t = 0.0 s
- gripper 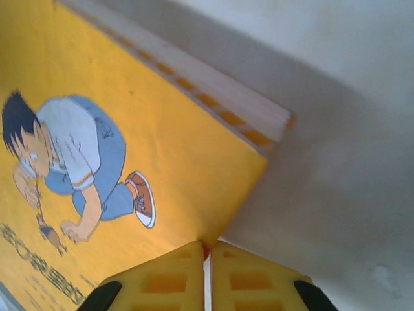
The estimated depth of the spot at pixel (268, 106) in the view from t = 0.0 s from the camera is 7.6 cm.
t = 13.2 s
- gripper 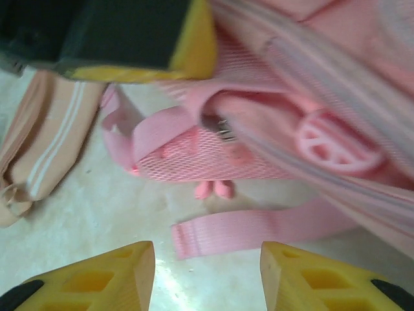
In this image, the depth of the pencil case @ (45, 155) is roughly 27.0 cm.
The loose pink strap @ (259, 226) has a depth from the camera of 17.2 cm.
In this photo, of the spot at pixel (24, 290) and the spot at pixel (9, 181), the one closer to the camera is the spot at pixel (24, 290).
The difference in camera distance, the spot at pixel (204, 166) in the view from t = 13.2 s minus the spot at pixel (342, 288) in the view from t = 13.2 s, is 11.5 cm.
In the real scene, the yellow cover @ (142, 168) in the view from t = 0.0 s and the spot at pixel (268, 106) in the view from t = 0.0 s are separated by 4.7 cm, point to point.
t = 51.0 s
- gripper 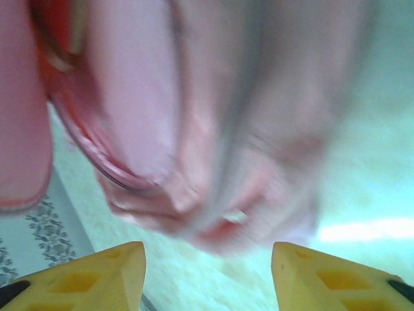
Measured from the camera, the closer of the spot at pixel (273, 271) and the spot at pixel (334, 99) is the spot at pixel (273, 271).
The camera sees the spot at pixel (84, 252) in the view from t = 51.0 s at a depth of 72.8 cm.
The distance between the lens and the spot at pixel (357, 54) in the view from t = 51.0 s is 13.6 cm.
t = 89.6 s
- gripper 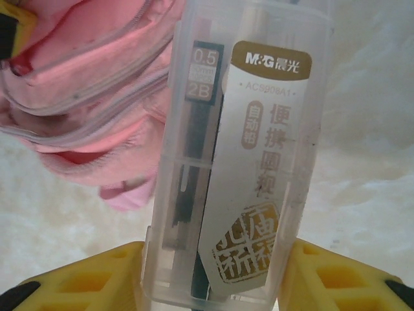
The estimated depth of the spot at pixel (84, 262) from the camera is 7.3 cm.
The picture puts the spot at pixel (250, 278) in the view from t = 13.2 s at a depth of 16.4 cm.
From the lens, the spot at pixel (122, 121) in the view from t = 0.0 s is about 8.7 cm away.
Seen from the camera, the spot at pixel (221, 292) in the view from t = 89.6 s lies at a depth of 7.9 cm.
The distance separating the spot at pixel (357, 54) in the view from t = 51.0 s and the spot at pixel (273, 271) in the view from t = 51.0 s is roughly 12.1 cm.
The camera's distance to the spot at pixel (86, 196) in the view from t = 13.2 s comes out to 24.9 cm.
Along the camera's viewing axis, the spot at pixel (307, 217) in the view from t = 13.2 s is 16.2 cm out.
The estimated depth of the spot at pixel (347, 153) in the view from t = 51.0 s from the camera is 15.7 cm.
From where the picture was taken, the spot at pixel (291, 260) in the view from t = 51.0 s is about 7.5 cm away.
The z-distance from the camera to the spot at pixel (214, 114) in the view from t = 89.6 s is 7.5 cm.
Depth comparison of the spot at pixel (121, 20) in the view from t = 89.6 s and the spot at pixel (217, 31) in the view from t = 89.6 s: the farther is the spot at pixel (121, 20) in the view from t = 89.6 s.
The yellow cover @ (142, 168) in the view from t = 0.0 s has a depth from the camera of 9.0 cm.
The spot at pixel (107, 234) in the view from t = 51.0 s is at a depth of 57.0 cm.
